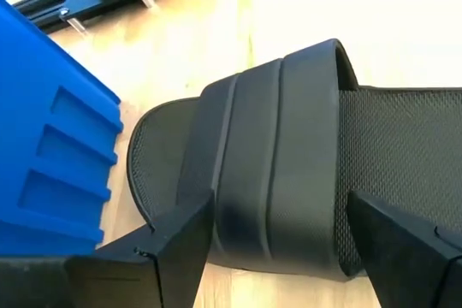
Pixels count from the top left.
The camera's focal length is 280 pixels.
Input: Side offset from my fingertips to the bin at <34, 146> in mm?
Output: left: 141
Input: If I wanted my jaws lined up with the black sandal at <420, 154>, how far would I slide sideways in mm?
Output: right: 71
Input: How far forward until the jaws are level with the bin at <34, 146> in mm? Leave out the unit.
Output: 60
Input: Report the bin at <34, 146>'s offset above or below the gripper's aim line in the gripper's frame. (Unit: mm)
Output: up: 5
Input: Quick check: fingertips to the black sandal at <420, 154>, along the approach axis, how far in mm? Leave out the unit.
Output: 28
